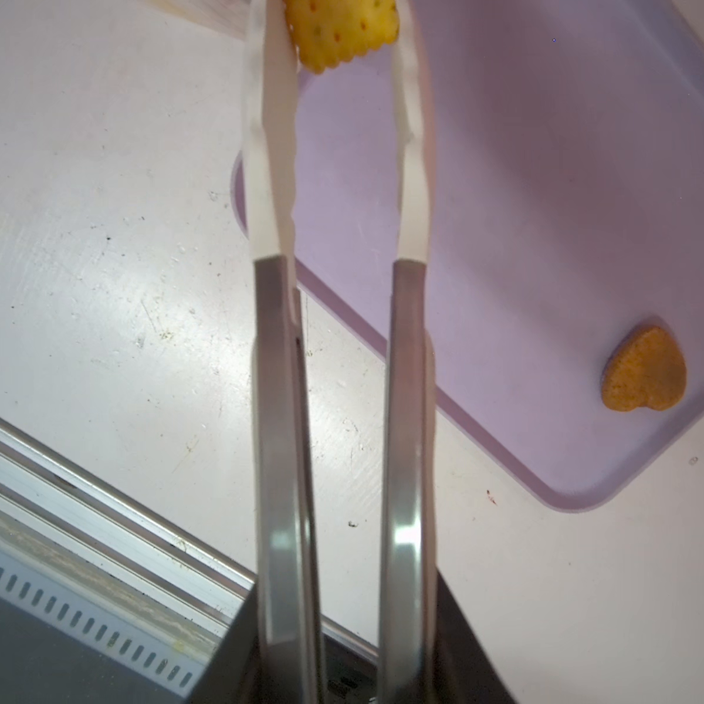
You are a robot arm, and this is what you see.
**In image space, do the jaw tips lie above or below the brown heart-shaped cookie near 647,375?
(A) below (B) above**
(A)

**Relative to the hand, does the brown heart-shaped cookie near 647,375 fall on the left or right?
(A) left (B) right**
(B)

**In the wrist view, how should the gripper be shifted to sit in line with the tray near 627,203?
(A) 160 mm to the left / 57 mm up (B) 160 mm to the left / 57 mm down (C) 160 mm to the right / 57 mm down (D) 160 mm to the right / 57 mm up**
(D)

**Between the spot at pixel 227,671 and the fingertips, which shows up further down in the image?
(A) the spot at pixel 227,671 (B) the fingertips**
(A)

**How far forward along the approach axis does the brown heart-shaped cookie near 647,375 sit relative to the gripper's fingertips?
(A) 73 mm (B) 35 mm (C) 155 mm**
(C)

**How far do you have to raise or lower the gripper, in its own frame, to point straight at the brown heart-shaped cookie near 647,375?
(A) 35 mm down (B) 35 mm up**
(A)

